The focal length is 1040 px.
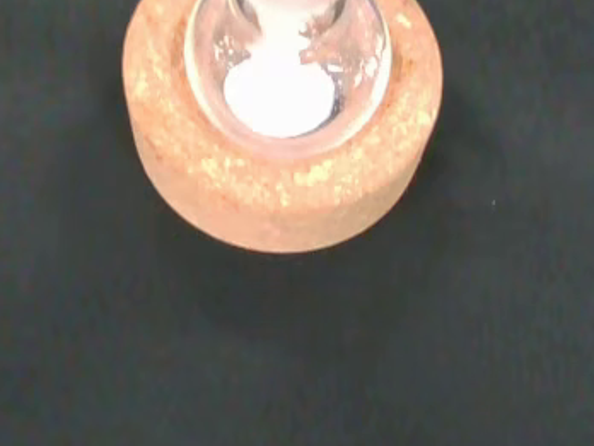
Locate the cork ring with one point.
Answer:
(285,183)

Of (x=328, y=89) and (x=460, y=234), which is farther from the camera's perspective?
(x=460, y=234)

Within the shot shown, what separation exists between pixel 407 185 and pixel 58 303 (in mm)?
93

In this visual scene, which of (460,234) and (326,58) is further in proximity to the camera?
(460,234)

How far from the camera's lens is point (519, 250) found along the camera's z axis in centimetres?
27.9

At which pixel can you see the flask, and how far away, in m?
[285, 46], 0.234 m

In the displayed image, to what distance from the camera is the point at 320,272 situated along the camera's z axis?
272 mm

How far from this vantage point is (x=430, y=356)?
0.873 feet

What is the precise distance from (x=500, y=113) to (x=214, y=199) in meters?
0.094

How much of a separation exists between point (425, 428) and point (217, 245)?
71 millimetres

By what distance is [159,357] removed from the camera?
26.1cm

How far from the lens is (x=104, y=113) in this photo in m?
0.285

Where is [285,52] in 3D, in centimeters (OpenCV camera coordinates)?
(-0.2, -3.8, 23.6)

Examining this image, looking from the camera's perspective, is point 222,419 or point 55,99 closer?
point 222,419

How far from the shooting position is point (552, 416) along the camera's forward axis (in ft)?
0.861

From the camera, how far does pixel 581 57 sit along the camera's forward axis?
303 mm

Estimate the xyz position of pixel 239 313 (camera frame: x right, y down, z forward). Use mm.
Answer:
(-15, 23, 267)

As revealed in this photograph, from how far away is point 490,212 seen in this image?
28.2cm

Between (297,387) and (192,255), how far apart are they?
0.044 metres
